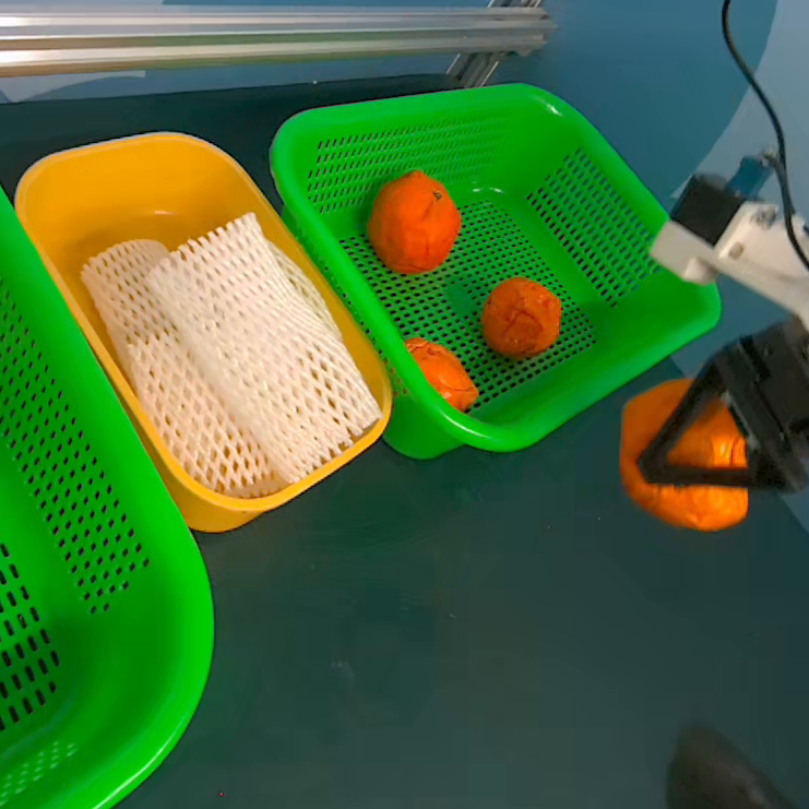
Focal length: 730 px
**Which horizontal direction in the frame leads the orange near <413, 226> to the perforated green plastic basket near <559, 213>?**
right

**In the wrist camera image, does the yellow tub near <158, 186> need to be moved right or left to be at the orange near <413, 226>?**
right

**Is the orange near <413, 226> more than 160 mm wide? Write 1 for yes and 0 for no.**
0

